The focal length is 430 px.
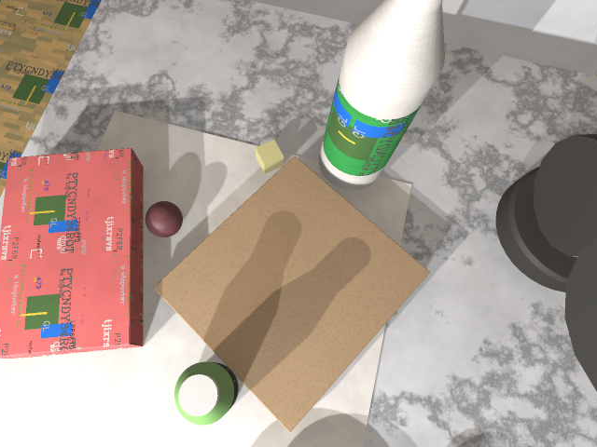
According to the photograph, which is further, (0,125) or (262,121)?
(0,125)

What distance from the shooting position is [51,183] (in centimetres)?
43.0

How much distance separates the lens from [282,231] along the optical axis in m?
0.450

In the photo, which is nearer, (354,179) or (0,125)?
(354,179)

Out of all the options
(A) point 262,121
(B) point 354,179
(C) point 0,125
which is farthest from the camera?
(C) point 0,125

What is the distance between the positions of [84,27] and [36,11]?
198 millimetres

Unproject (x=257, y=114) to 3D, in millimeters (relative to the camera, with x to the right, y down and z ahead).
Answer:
(-51, -136, 529)

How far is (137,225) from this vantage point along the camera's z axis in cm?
44.7

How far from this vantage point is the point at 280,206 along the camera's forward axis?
1.505 ft

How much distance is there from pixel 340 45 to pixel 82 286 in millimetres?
433

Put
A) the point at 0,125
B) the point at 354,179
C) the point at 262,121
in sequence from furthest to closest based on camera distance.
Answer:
1. the point at 0,125
2. the point at 262,121
3. the point at 354,179

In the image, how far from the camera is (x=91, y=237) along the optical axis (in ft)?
1.360

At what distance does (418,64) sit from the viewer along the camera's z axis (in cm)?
31.2

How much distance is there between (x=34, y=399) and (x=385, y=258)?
1.250 feet

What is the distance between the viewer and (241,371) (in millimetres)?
402

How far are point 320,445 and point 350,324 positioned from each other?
0.119m

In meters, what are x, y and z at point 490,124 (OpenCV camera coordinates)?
(0.234, -0.122, 0.546)

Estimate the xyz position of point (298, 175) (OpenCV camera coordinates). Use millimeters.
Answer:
(-1, -53, 472)

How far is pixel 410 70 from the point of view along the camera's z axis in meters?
0.314

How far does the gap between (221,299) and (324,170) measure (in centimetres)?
18.9

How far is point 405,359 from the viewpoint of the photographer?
44.8cm

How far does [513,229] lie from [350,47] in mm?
270
